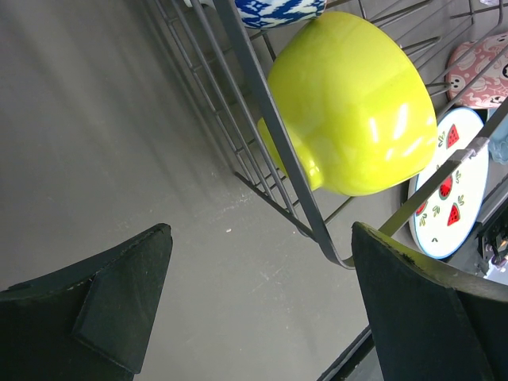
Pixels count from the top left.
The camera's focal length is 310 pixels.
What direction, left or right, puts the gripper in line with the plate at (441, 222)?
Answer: Right
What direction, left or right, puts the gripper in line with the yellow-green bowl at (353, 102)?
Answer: Right
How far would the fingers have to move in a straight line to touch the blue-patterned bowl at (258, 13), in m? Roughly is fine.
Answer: 0.10 meters
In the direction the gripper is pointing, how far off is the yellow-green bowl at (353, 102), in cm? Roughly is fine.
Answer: 4 centimeters
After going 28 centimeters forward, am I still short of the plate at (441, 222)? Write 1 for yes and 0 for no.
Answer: 0
